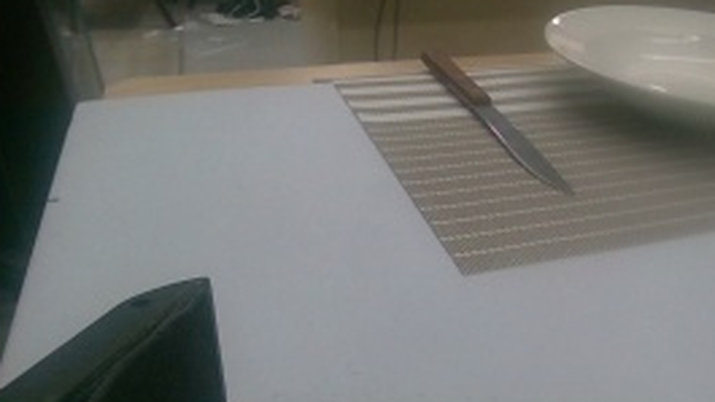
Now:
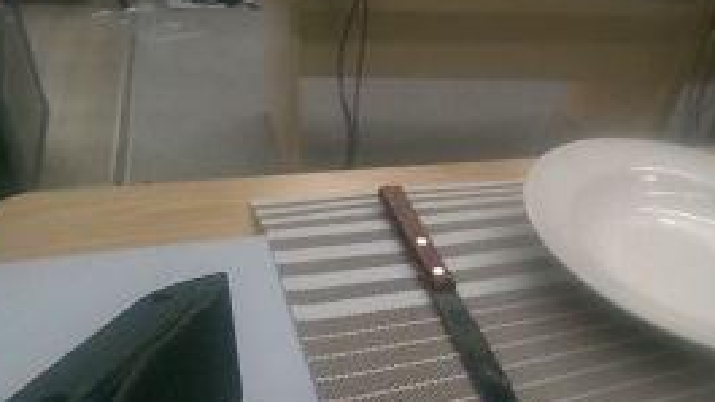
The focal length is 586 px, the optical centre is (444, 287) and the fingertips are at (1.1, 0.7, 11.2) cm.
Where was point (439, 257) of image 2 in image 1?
[476, 85]
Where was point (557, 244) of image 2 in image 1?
[577, 58]
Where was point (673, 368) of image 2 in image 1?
[678, 148]
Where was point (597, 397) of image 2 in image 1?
[613, 161]
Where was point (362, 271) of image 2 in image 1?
[413, 99]
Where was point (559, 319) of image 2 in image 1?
[580, 124]
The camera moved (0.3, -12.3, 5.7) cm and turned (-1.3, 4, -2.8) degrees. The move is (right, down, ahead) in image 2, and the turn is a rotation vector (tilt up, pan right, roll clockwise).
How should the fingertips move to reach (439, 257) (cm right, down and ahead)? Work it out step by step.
In image 1: (476, 85)
Lens distortion: small
Without the rotation = (476, 85) rotated by (1.3, -4, 2.8) degrees = (445, 71)
Disparity in y = 71 - 257 = -186 px
Pixels from centre = 71 - 287 = -216 px
Depth = (focal length * move down - pixels from centre * move ahead) / disparity = (586 * (-12.3) - (-216) * 5.7) / (-186) = (-7207.8 - (-1231.2)) / (-186) = -5976.6 / (-186) = 32.1 cm
Right of the camera = (x - centre x) * depth / focal length = (439 - 444) * 32.1 / 586 = -0.3 cm
Down from the camera = (y - centre y) * depth / focal length = (257 - 287) * 32.1 / 586 = -1.6 cm
From the fingertips = (right, down, depth) - fingertips = (-0.3, -1.6, 32.1) - (1.1, 0.7, 11.2) = (-1.4, -2.3, 20.9) cm
Between the fingers? no
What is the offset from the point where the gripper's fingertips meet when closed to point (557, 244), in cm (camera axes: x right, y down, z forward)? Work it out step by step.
In image 1: (577, 58)
Lens distortion: small
Without the rotation = (577, 58) rotated by (1.3, -4, 2.8) degrees = (547, 52)
Disparity in y = 52 - 244 = -192 px
Pixels from centre = 52 - 287 = -235 px
Depth = (focal length * move down - pixels from centre * move ahead) / disparity = (586 * (-12.3) - (-235) * 5.7) / (-192) = (-7207.8 - (-1339.5)) / (-192) = -5868.3 / (-192) = 30.6 cm
Right of the camera = (x - centre x) * depth / focal length = (557 - 444) * 30.6 / 586 = 5.9 cm
Down from the camera = (y - centre y) * depth / focal length = (244 - 287) * 30.6 / 586 = -2.2 cm
From the fingertips = (right, down, depth) - fingertips = (5.9, -2.2, 30.6) - (1.1, 0.7, 11.2) = (4.8, -2.9, 19.4) cm
Between the fingers? no
